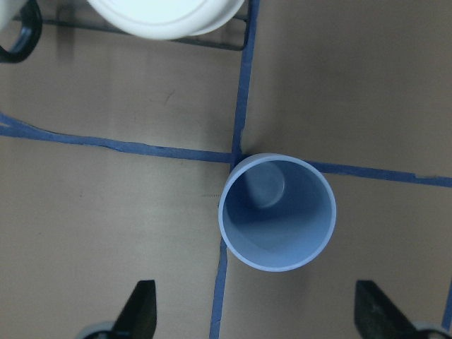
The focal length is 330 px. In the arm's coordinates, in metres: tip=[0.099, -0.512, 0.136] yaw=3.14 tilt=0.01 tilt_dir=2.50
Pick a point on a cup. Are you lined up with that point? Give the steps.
Cup: at (277, 208)
Spot straight below the gripper: (244, 231)
Error right in the picture ≈ 0.034 m
Error up in the picture ≈ 0.003 m
Picture right, in the arm's axes = (cos(yaw), sin(yaw)) = (cos(3.14), sin(3.14)) = (-1.000, 0.002)
Picture up, in the arm's axes = (-sin(yaw), cos(yaw)) = (-0.002, -1.000)
Move = error right * picture right + error up * picture up = 0.034 * (-1.000, 0.002) + 0.003 * (-0.002, -1.000) = (-0.034, -0.003) m
New position = tip + move = (0.099, -0.512) + (-0.034, -0.003) = (0.065, -0.515) m
Length of the move = sqrt((-0.034)^2 + (-0.003)^2) = 0.034 m
Lined up (within 0.02 m)? 0.034 >= 0.02, so no
